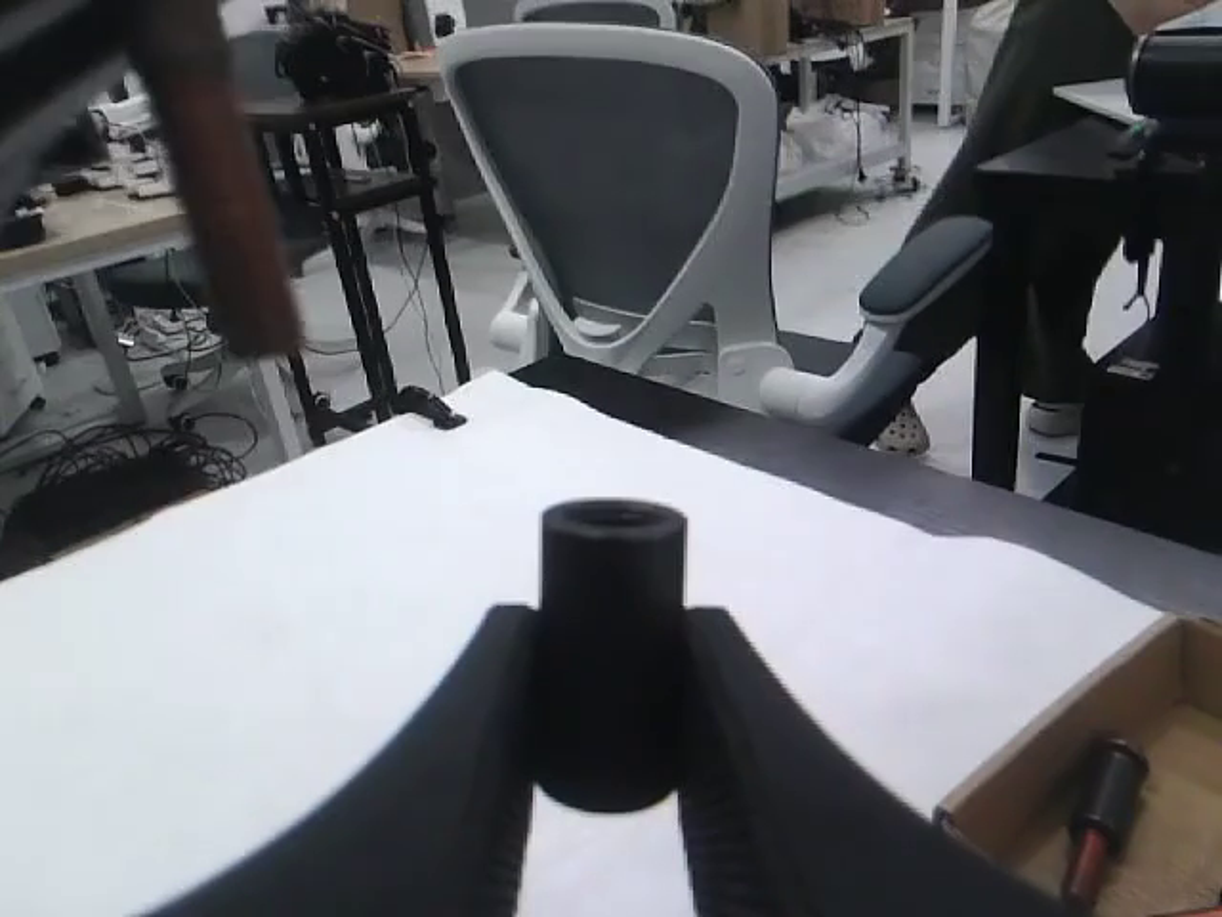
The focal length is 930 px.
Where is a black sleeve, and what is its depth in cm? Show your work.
Pixel: (611, 554)
Endpoints: (604, 812), (620, 500)
Size in pixels = √((620 − 604)² + (812 − 500)²) = 312 px
Actual size ≈ 3.6 cm
Depth = focal length × actual size ÷ size in pixels = 930 × 3.6 ÷ 312 = 10.7 cm
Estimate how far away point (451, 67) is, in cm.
112.2
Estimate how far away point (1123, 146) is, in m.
1.200
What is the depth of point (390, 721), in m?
0.439
